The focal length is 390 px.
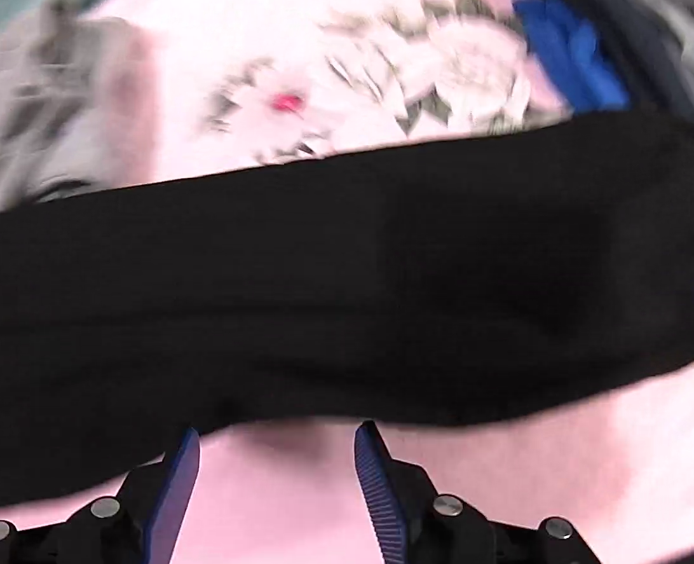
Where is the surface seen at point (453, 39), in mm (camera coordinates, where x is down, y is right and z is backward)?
(-159, 75, -214)

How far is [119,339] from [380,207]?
0.379 feet

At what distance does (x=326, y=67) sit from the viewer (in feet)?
0.692

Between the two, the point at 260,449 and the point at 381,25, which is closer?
the point at 260,449

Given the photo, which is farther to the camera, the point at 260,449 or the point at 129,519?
the point at 260,449

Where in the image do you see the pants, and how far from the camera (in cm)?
(316, 299), 14.0 cm

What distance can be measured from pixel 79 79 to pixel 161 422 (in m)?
0.191

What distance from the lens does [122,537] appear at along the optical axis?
55mm

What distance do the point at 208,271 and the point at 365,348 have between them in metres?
0.066

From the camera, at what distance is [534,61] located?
0.658 ft

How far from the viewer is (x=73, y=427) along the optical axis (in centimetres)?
12.2

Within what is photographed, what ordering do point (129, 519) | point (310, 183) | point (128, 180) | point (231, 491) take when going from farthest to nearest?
point (128, 180) > point (310, 183) > point (231, 491) > point (129, 519)

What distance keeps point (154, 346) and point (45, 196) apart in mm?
111

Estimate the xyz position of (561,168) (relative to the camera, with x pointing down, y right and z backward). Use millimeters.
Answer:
(-52, 96, -149)

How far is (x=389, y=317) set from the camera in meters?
0.136

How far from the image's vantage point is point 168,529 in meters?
0.069

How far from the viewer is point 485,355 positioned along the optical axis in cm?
12.8

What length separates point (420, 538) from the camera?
6.6 centimetres
